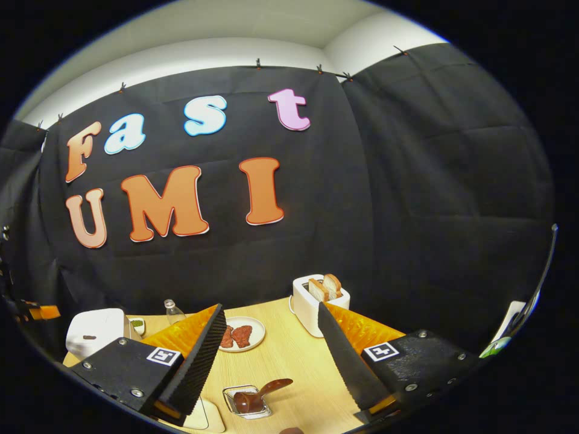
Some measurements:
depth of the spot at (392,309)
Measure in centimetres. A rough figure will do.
approx. 76 centimetres
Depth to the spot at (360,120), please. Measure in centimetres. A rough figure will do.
approx. 86 centimetres
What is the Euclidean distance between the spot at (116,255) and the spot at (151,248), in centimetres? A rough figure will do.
approx. 20 centimetres
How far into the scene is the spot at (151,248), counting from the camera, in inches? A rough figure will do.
approx. 25 inches
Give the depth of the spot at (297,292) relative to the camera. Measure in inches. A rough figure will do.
approx. 22 inches
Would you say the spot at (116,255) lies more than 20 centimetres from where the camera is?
yep
